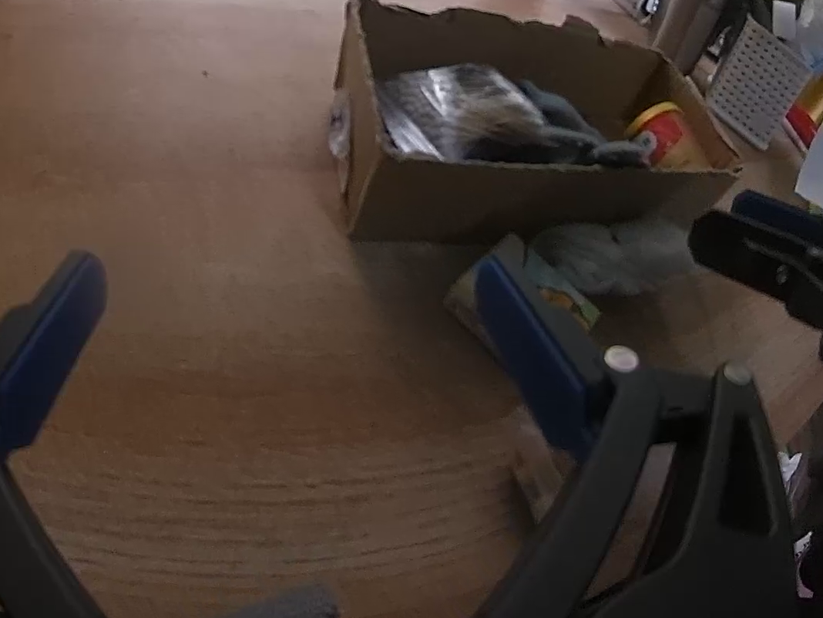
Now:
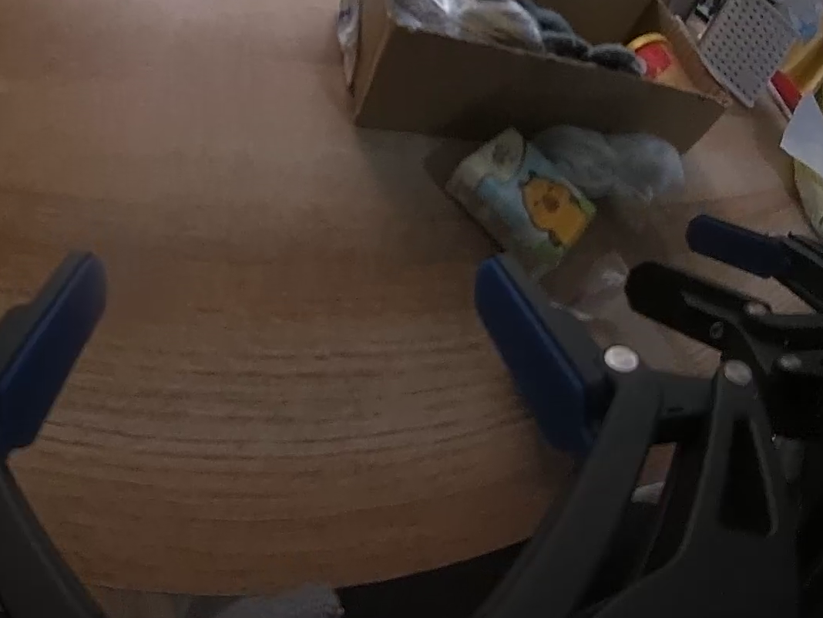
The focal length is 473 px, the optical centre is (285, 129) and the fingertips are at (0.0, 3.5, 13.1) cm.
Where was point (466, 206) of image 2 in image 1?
[464, 322]
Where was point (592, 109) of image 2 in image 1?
[598, 205]
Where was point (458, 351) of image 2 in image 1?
[449, 471]
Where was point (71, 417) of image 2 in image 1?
[72, 538]
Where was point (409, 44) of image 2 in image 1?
[399, 171]
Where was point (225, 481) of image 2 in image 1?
[219, 596]
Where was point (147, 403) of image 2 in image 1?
[143, 527]
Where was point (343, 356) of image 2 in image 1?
[333, 483]
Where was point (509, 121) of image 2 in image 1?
[509, 226]
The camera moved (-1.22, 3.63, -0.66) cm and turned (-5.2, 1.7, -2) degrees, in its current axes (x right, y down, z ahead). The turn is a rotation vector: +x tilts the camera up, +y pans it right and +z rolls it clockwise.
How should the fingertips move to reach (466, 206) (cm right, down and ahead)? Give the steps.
Same point in image 1: (464, 322)
Lens distortion: too large to triangulate
Estimated depth ≈ 20.7 cm
Right of the camera ≈ 8.4 cm
Down from the camera ≈ 3.6 cm
Offset = (right, down, depth) − fingertips = (8.4, 3.6, 20.7) − (0.0, 3.5, 13.1) = (8.4, 0.1, 7.6) cm
Is that point where the fingertips would close? no
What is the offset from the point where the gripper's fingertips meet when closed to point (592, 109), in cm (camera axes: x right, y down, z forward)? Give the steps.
Same point in image 1: (598, 205)
Lens distortion: too large to triangulate
Estimated depth ≈ 21.6 cm
Right of the camera ≈ 16.6 cm
Down from the camera ≈ -1.1 cm
Offset = (right, down, depth) − fingertips = (16.6, -1.1, 21.6) − (0.0, 3.5, 13.1) = (16.6, -4.6, 8.5) cm
Is that point where the fingertips would close? no
